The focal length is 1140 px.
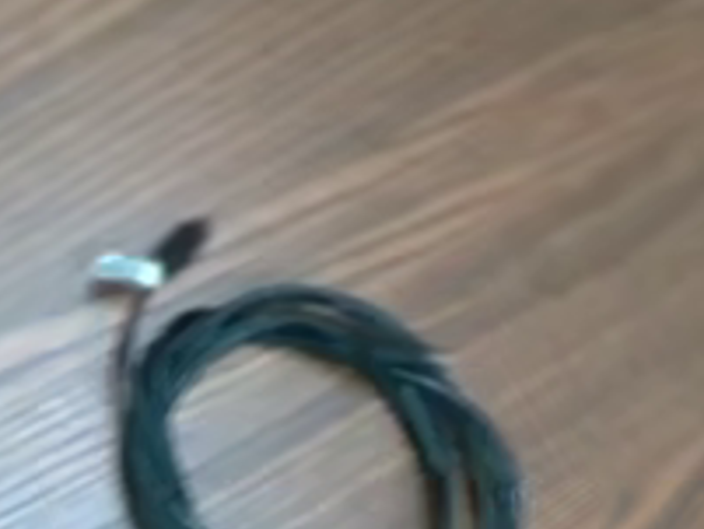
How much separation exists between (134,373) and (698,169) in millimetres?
264

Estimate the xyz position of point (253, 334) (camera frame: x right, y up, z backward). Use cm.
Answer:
(-3.6, -2.5, -41.1)

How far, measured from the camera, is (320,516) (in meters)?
0.397

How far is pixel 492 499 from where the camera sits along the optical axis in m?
0.416

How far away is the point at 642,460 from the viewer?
445 mm

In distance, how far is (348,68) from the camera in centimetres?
46.4

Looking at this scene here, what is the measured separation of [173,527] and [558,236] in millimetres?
197

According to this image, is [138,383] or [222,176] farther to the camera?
[222,176]

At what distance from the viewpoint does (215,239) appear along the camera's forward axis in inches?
16.53

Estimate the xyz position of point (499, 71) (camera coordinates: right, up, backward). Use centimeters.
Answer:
(6.1, 8.2, -48.7)

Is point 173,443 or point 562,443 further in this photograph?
point 562,443

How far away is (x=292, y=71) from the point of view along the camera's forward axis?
0.455m

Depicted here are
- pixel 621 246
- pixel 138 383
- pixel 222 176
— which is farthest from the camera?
pixel 621 246

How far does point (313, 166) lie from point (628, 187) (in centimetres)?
13.8

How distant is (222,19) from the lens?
453mm

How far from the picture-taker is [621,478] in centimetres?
44.0

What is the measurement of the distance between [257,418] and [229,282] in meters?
0.051

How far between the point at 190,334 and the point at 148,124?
89mm

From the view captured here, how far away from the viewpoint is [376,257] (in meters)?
0.438

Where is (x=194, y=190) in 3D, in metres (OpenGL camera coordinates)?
(-0.060, 0.028, -0.424)

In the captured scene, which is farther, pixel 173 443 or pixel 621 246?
pixel 621 246

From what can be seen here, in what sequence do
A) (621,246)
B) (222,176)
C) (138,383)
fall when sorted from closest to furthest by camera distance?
(138,383)
(222,176)
(621,246)

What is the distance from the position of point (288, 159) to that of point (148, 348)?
99 mm
